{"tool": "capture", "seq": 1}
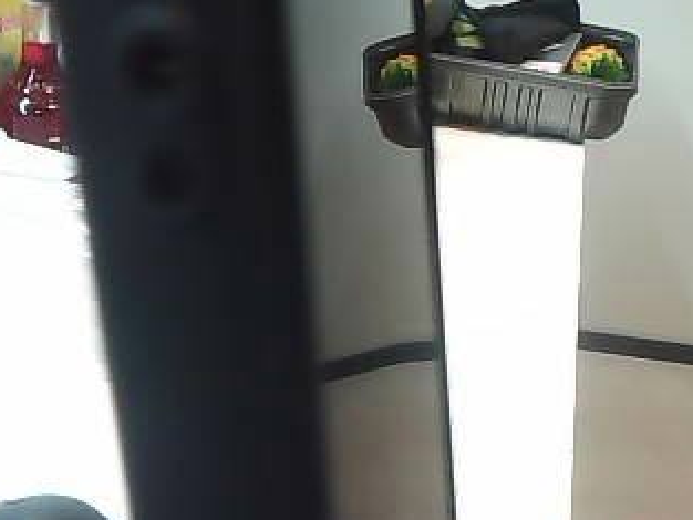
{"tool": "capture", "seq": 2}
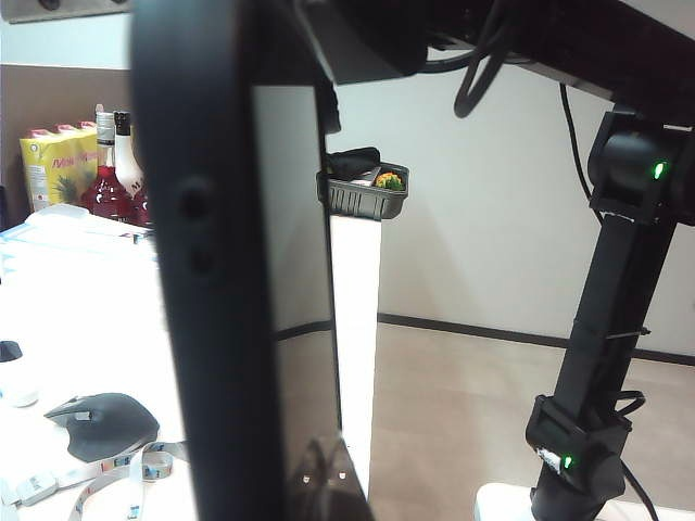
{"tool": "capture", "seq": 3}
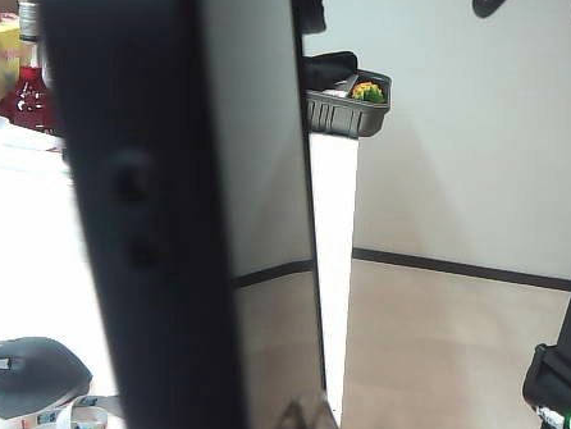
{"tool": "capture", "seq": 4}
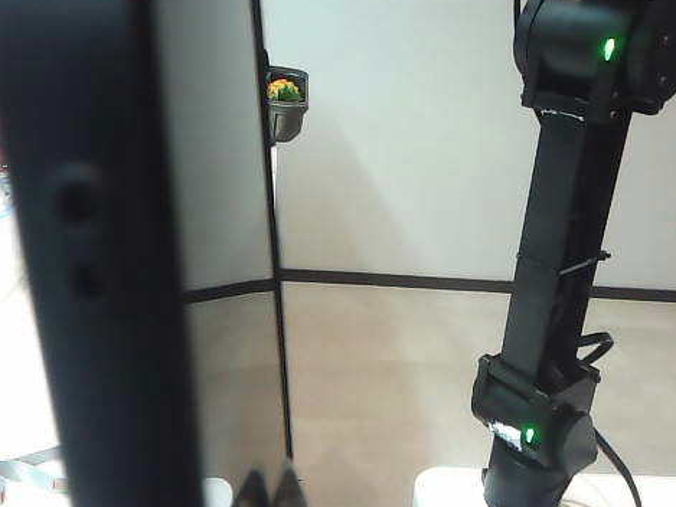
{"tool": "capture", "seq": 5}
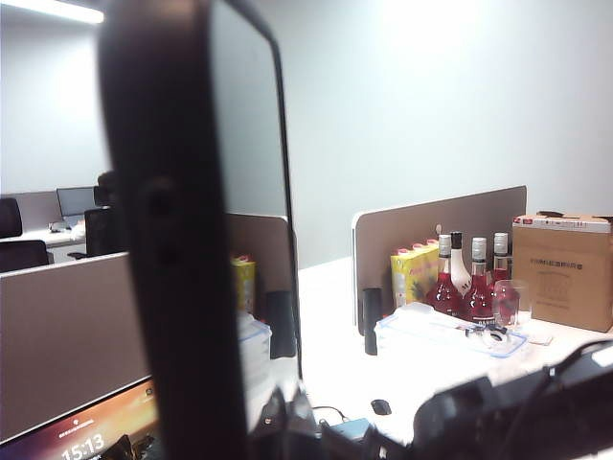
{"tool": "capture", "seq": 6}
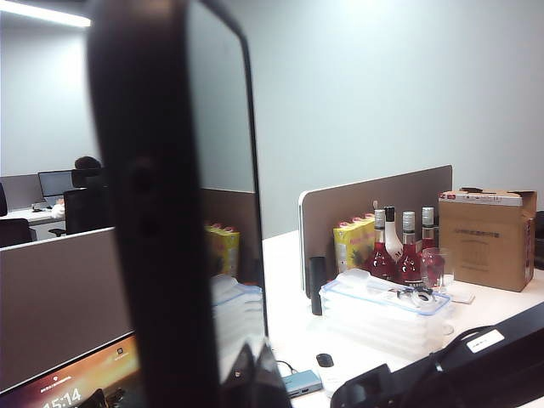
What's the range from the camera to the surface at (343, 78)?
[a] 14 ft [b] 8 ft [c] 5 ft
[b] 8 ft
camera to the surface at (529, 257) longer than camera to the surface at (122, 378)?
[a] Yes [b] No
[a] Yes
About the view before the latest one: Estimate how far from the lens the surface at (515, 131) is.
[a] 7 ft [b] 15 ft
[a] 7 ft
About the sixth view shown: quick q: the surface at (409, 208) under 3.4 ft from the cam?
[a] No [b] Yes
[a] No
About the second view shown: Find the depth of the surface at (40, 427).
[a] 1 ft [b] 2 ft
[b] 2 ft
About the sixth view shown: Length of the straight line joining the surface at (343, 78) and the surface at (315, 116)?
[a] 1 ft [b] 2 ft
[a] 1 ft
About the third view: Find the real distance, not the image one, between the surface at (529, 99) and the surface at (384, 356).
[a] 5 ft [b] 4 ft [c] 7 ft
[b] 4 ft
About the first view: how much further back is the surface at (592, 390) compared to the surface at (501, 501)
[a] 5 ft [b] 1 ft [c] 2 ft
[a] 5 ft
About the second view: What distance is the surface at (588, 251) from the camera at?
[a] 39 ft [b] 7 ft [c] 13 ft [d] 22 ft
[b] 7 ft
